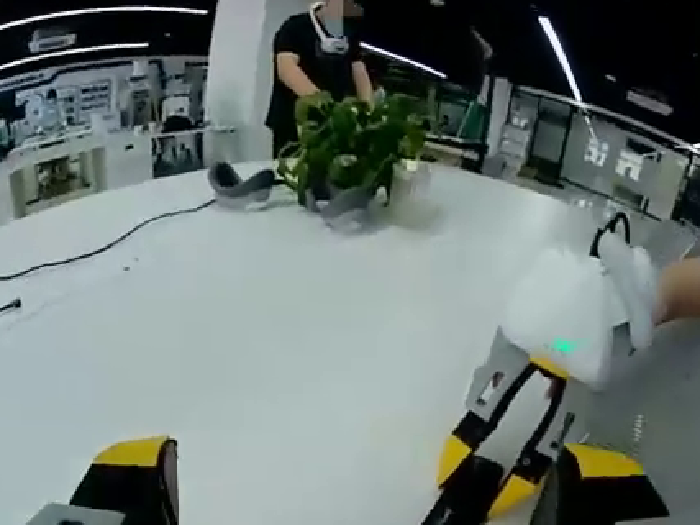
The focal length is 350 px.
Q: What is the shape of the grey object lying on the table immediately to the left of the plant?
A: The grey object has a curved shape with a dip in the middle.
Q: From where the camera stands, is the spot at (535, 100) or the spot at (451, 399) closer? Tell me briefly.
A: The spot at (451, 399), by the look of it.
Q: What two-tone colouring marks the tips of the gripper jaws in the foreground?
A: Yellow and black
Q: More than 4 in between the camera and the spot at (318, 433)? Yes or no?
A: yes
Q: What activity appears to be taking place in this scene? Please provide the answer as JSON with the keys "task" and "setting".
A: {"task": "operating gripper devices over a table", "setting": "indoor workspace"}
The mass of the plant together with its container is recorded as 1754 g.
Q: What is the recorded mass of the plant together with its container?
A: 1754 g
